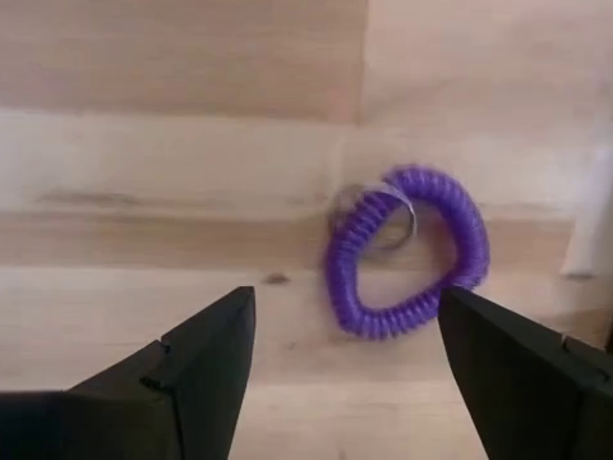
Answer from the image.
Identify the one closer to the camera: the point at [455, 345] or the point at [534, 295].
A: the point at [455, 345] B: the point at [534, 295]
A
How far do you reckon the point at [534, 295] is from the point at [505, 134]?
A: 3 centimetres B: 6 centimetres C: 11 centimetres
B
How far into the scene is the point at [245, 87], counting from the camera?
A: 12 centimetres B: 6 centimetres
A
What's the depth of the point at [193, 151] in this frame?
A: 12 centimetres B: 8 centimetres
A
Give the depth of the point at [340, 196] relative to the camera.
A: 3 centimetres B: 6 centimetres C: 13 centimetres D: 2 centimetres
C
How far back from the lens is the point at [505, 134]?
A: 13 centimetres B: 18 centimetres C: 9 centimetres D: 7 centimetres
A
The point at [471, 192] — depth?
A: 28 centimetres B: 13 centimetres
B
